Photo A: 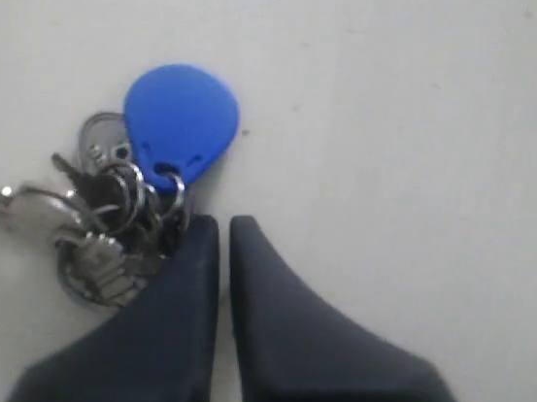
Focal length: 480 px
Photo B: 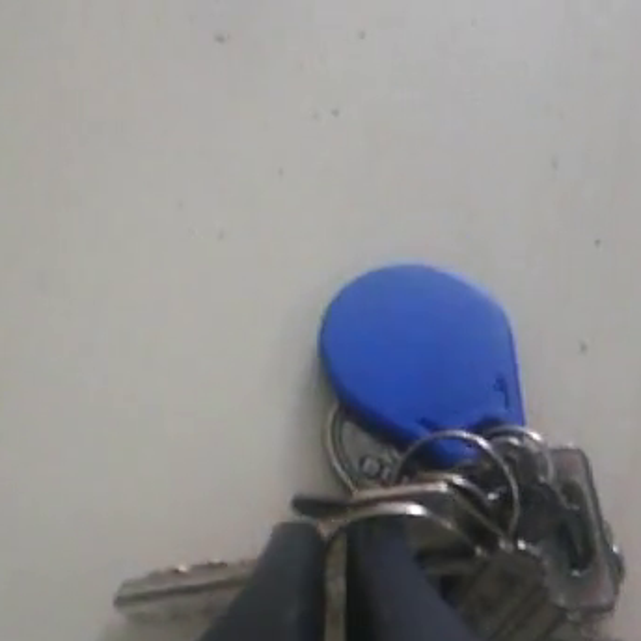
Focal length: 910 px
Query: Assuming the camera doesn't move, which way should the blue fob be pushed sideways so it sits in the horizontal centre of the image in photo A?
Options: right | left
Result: right
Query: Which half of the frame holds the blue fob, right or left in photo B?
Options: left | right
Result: right
